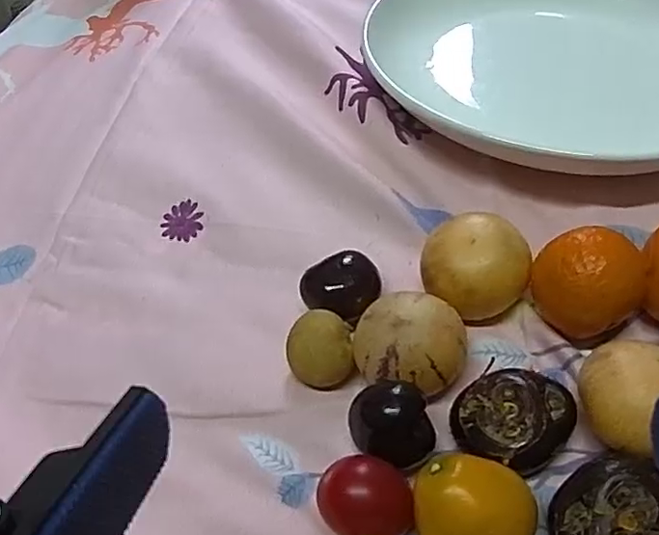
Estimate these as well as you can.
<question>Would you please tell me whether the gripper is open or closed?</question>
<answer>It appears open</answer>
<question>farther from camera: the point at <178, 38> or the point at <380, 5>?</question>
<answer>the point at <178, 38></answer>
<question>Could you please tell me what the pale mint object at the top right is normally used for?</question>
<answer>Holding or serving food</answer>
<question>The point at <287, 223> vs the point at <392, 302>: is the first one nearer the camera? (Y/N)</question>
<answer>N</answer>
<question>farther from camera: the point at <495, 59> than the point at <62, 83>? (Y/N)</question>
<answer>N</answer>
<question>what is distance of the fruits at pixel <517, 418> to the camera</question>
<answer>about 192 millimeters</answer>
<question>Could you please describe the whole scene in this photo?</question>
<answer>A group of round, fruit-like items in orange, yellow, red, pale cream and dark purple sits on a pink cloth printed with leaves, flowers and coral-like shapes. A pale mint dish is at the top right. Part of a dark gripper shows at the lower left.</answer>
